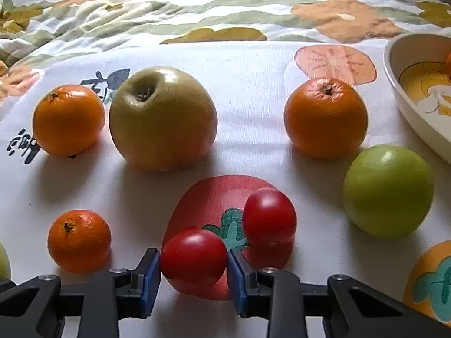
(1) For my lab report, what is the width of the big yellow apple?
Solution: 7.1 cm
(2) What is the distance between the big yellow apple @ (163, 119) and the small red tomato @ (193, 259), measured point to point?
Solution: 9.4 cm
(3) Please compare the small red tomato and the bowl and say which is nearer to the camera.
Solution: The small red tomato
